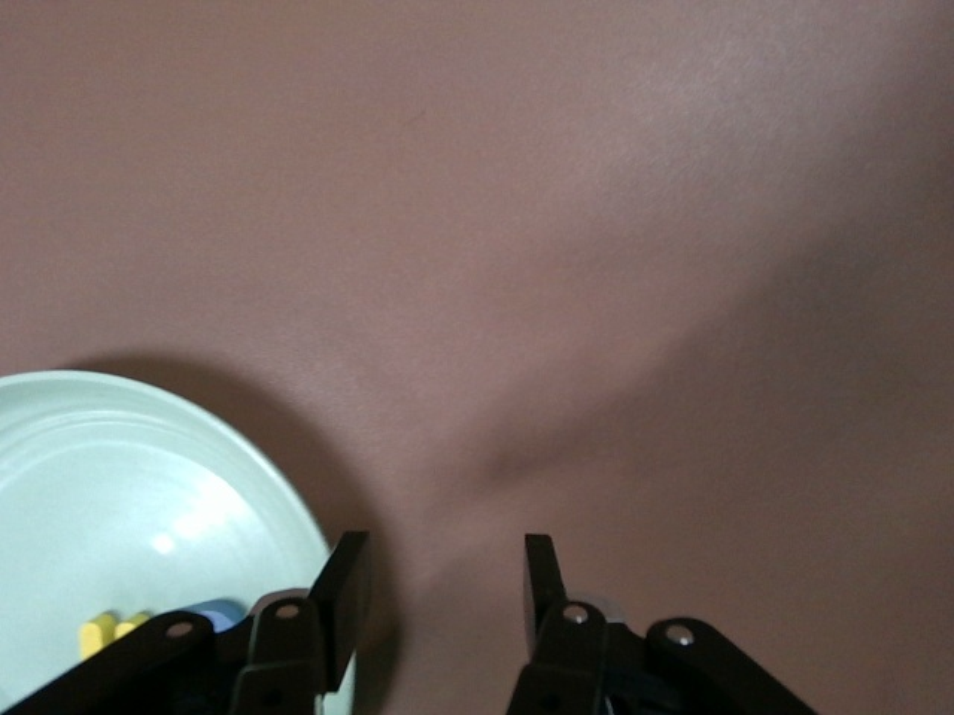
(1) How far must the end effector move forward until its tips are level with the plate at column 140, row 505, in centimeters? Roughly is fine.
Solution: 6 cm forward.
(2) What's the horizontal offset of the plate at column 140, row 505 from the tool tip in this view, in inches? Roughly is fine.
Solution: 5 in to the left, more or less.
